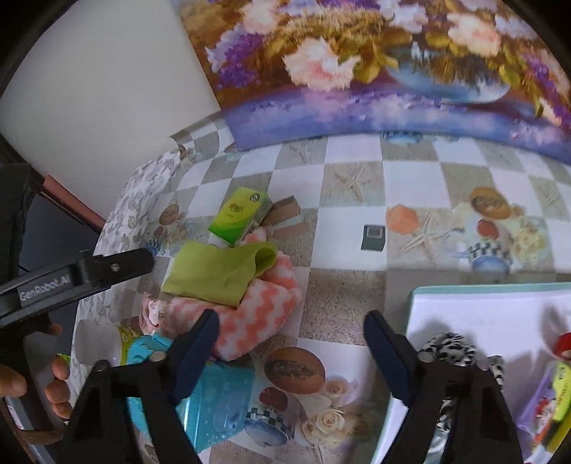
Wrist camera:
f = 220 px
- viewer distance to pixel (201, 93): 32.1 centimeters
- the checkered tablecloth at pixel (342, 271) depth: 18.0 centimeters
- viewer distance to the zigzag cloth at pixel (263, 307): 14.6 centimeters
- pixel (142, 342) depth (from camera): 12.2 centimeters
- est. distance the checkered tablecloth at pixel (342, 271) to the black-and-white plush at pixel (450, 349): 10.8 centimeters
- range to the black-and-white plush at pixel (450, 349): 10.2 centimeters
